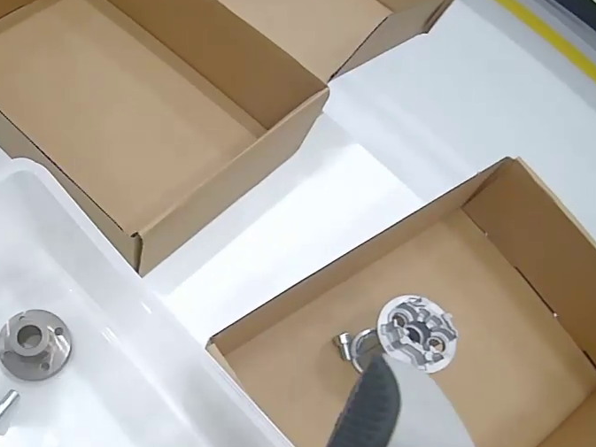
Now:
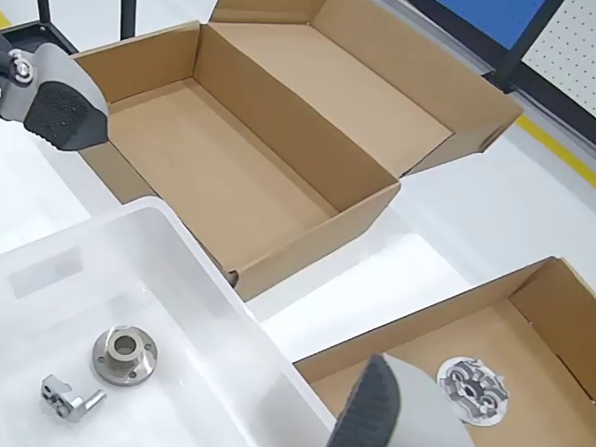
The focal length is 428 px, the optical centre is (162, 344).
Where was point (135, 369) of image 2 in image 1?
[46, 360]
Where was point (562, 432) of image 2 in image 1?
[521, 352]
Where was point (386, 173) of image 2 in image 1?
[313, 77]
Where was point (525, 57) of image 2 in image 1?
out of view
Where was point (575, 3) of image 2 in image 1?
out of view
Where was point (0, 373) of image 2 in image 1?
out of view
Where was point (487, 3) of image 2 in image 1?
out of view
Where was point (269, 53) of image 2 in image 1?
out of view
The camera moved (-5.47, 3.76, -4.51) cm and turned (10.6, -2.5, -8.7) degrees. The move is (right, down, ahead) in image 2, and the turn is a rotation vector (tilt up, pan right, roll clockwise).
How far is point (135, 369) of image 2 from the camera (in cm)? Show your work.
Match in image 1: (46, 360)
Lens distortion: small
With the camera's turn undone = (46, 360) rotated by (-10.6, 2.5, 8.7) degrees = (57, 423)
Shift in x = 57 - 135 = -78 px
Pixels from centre = 57 - 162 = -105 px
Depth = (focal length · move right - pixels from centre · move ahead) / shift = (428 · (-5.47) - (-105) · (-4.51)) / (-78) = (-2341.16 - 473.55) / (-78) = -2814.71 / (-78) = 36.1 cm
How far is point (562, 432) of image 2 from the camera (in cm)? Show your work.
Match in image 1: (521, 352)
Lens distortion: too large to triangulate
Depth ≈ 37.2 cm
